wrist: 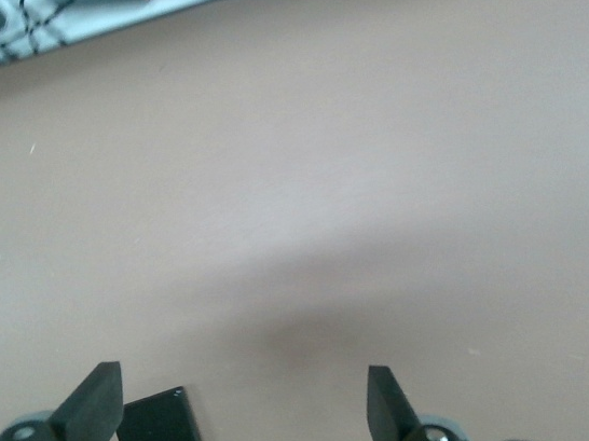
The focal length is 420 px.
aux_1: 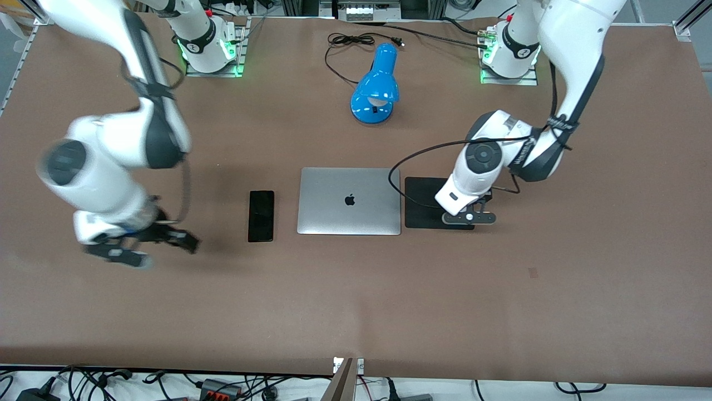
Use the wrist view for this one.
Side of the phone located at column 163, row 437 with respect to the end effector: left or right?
Left
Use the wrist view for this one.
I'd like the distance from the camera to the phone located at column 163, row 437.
0.385 m
